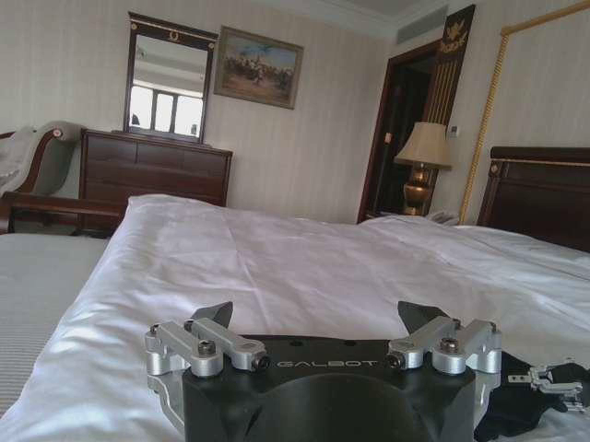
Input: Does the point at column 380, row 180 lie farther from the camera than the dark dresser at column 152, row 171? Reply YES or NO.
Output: YES.
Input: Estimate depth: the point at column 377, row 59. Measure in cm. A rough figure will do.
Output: Looks like 386 centimeters.
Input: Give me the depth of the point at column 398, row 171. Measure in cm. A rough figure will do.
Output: It's about 399 centimeters away.
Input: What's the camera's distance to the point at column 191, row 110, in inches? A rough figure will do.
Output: The depth is 134 inches.
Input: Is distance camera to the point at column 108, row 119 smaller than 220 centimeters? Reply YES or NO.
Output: NO.
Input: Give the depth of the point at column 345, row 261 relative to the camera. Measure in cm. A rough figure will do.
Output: 111 centimeters.
